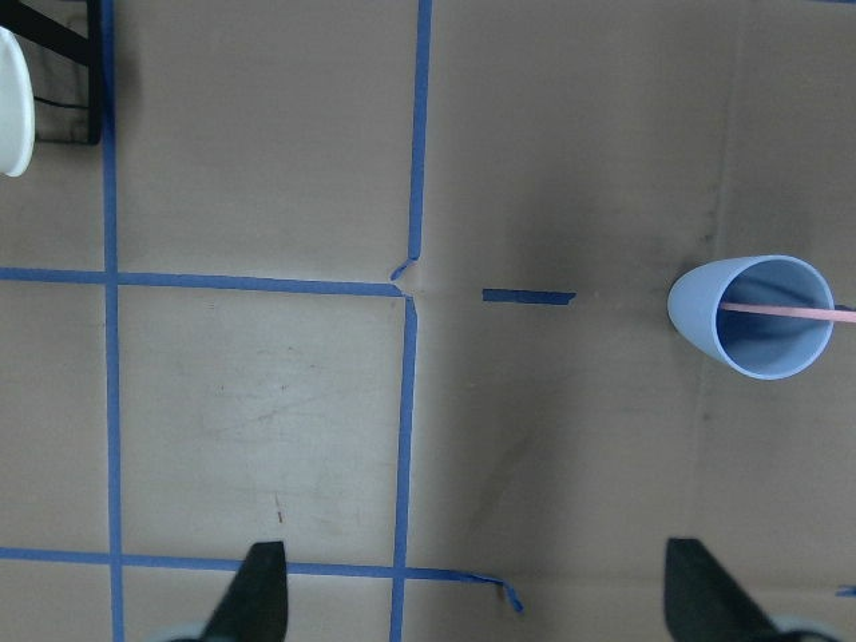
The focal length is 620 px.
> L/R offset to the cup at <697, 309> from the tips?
Best guess: 17.0 cm right.
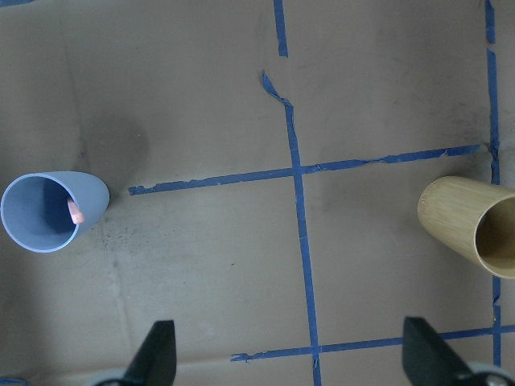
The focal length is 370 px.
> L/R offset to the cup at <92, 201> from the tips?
Best guess: 18.9 cm left.
